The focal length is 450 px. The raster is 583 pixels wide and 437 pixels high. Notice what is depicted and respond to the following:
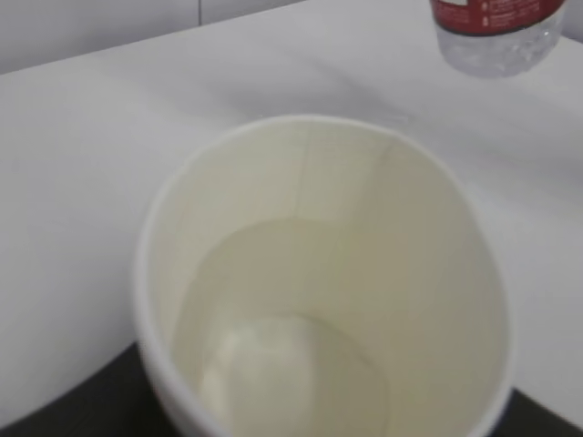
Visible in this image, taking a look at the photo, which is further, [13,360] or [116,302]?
[116,302]

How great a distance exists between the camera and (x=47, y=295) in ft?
0.622

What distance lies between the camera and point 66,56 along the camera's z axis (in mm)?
350

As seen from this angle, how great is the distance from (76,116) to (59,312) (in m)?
0.151

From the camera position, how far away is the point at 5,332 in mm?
175

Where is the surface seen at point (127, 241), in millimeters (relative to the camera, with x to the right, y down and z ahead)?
(-79, 19, 218)

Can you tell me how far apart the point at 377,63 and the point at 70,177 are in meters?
0.302

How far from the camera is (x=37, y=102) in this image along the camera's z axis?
11.50 inches

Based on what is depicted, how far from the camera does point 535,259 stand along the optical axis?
0.845 feet

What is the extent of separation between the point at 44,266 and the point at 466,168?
0.873 feet

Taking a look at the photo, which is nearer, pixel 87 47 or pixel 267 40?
pixel 87 47

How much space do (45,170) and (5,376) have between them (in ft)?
0.393

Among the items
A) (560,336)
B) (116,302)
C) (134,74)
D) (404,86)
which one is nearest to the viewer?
(116,302)

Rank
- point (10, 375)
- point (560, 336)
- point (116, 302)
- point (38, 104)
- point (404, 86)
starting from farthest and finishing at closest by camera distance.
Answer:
point (404, 86) → point (38, 104) → point (560, 336) → point (116, 302) → point (10, 375)

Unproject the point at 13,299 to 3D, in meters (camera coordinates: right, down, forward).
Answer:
(-0.114, 0.040, 0.186)

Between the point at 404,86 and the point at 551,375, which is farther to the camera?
the point at 404,86

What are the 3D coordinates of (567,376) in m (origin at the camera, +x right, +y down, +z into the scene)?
(0.124, 0.077, 0.202)

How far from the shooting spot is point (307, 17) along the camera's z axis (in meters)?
0.499

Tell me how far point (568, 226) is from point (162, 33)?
0.363 metres

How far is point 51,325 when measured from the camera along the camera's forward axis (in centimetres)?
18.0

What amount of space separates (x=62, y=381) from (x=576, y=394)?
0.210m

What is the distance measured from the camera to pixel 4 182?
0.769ft

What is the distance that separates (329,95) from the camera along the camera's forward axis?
14.50 inches
